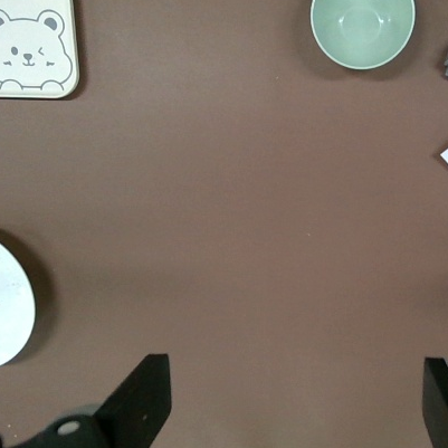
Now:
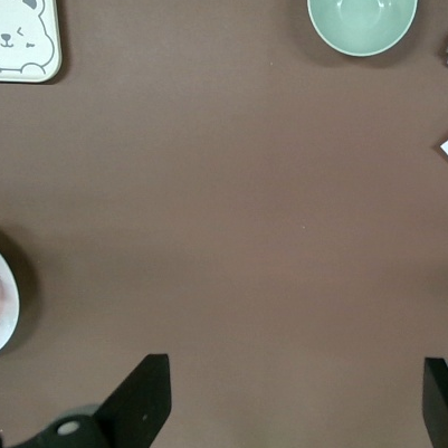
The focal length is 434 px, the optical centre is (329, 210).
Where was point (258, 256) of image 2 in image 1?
[265, 263]
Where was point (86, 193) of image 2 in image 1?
[100, 203]
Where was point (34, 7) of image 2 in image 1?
[54, 28]
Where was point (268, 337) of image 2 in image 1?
[275, 343]
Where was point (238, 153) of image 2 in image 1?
[245, 163]
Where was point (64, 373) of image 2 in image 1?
[77, 379]
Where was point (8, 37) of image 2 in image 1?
[30, 56]
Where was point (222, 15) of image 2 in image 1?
[230, 32]
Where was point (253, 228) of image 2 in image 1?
[259, 236]
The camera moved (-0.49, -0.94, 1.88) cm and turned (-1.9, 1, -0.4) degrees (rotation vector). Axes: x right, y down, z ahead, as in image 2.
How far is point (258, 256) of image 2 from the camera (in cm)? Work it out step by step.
Match in image 1: (265, 263)
Lens distortion: small
Corrected for the turn = (265, 263) rotated by (1.9, -1, 0.4) degrees = (257, 248)
Shift in y = 248 - 256 = -8 px, too small to triangulate
Depth by eye ≈ 59.6 cm
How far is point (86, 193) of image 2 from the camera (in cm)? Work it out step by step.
Match in image 1: (100, 203)
Lens distortion: small
Corrected for the turn = (100, 203) rotated by (1.9, -1, 0.4) degrees = (90, 187)
Shift in y = 187 - 193 = -6 px, too small to triangulate
Depth by eye ≈ 58.1 cm
